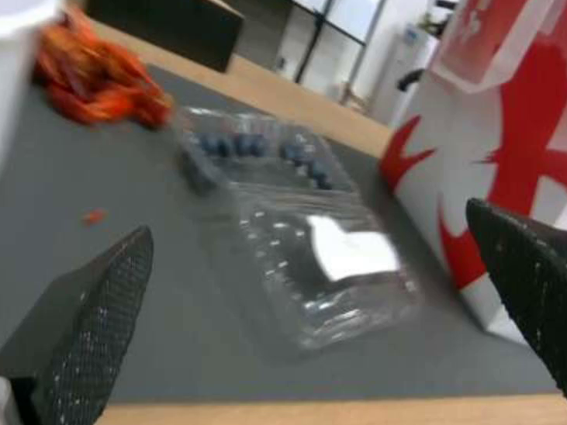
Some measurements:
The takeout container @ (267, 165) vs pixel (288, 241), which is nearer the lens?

That's pixel (288, 241).

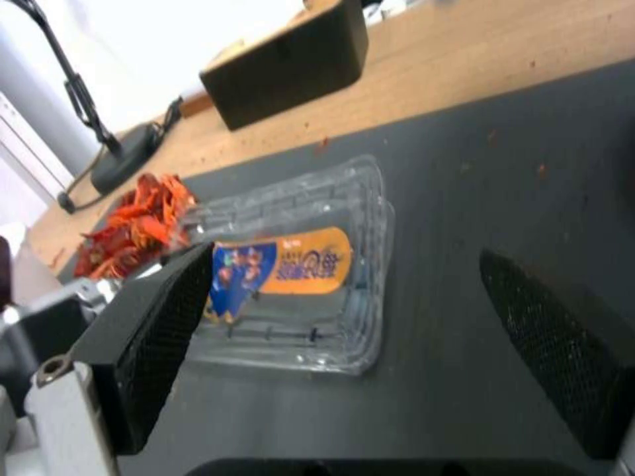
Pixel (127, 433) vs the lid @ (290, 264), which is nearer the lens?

That's pixel (127, 433).

